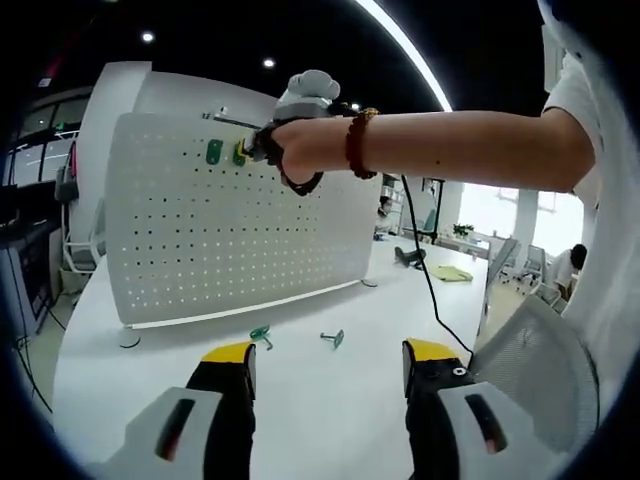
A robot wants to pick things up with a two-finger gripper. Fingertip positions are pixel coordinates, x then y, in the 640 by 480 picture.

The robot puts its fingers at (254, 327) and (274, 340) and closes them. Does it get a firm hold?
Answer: Yes

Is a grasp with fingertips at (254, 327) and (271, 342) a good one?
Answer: Yes

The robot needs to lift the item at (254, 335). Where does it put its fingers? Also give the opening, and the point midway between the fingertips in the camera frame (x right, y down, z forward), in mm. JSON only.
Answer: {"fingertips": [[245, 331], [272, 340]], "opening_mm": 55, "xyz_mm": [-121, 164, 344]}

